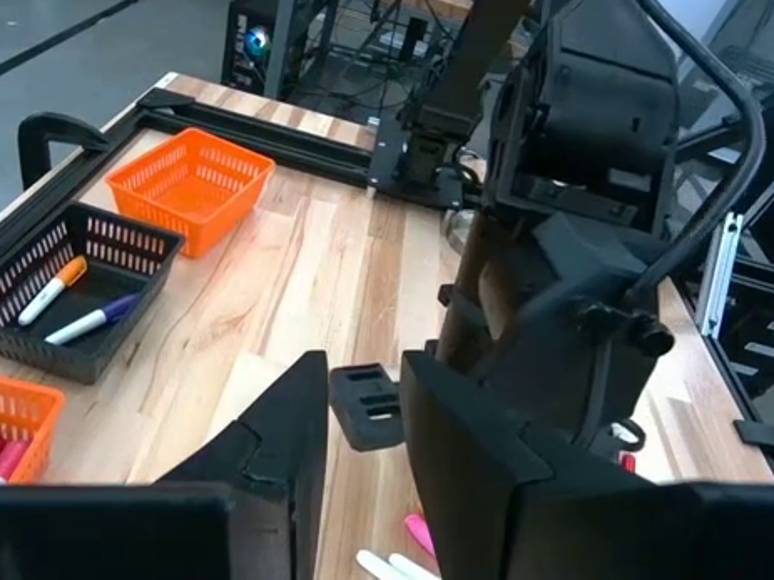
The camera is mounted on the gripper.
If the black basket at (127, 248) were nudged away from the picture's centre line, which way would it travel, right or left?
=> left
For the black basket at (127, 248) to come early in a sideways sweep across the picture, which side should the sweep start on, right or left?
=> left
